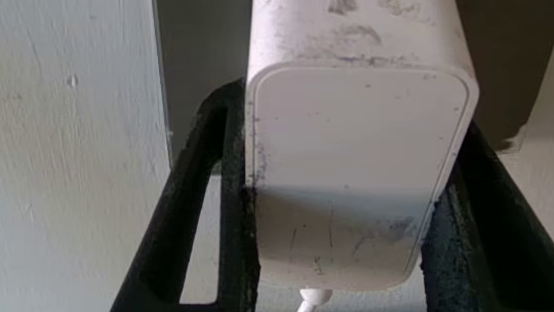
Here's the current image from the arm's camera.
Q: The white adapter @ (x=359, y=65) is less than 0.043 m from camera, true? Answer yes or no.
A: no
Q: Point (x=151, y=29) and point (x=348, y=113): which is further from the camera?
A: Point (x=151, y=29).
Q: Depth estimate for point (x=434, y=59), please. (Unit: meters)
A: Maybe 0.08 m.
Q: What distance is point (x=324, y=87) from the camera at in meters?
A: Somewhere near 0.08 m.
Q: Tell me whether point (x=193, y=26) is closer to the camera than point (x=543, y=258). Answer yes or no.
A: no
